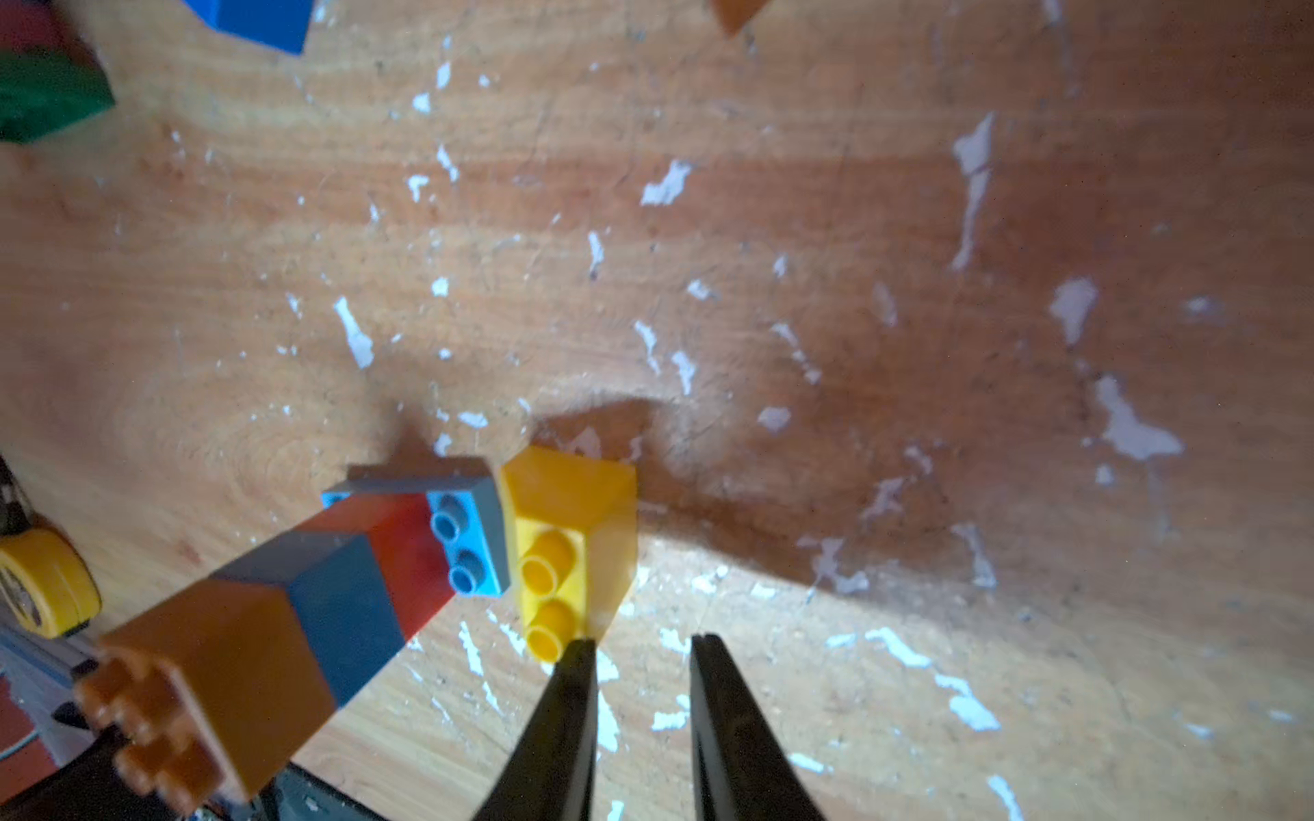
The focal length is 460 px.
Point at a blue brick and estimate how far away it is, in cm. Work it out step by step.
Pixel: (326, 571)
Endpoints: (273, 538), (389, 659)
Span in pixels = sqrt((389 - 273)^2 + (659 - 538)^2) = 168 px
Real span: about 4.0 cm
Distance from the camera = focal length * real span / span in pixels = 460 * 4.0 / 168 = 11.0 cm
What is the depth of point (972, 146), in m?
0.07
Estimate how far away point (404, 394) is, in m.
0.14
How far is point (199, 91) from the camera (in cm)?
13.0
